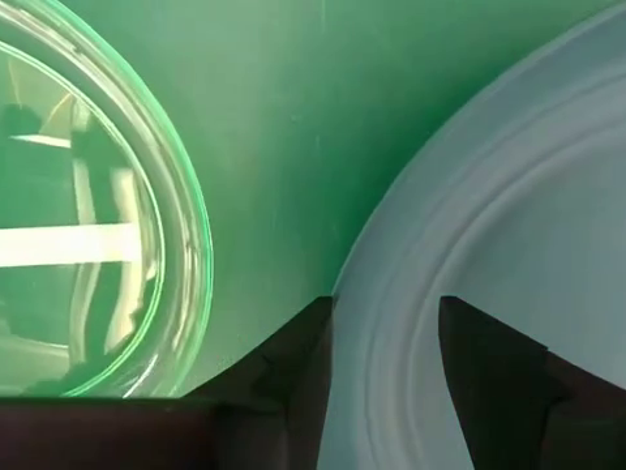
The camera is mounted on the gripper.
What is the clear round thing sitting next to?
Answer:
It is to the left of a pale, round plate-like item.
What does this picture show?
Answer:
It shows a close view of a pale, round plate-like item and a clear, round, shiny item on a green surface, with dark gripper fingers at the bottom.
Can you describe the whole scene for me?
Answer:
Two round items sit on a green surface, both cut off by the edges of the photo. The one on the left is see-through and glossy with bright reflections, while the one on the right is pale bluish grey with a ridged rim. Two dark gripper fingers reach in from the bottom, over the pale item's edge.
Forward gap along the gripper's pointing direction between gripper tips and the plate seen at 603,261 (metres)?
Answer:
0.034 metres.
Tell me the sideways distance I'd have to cover to line up with the plate seen at 603,261. (in metres)
Answer:
Right by 0.076 metres.
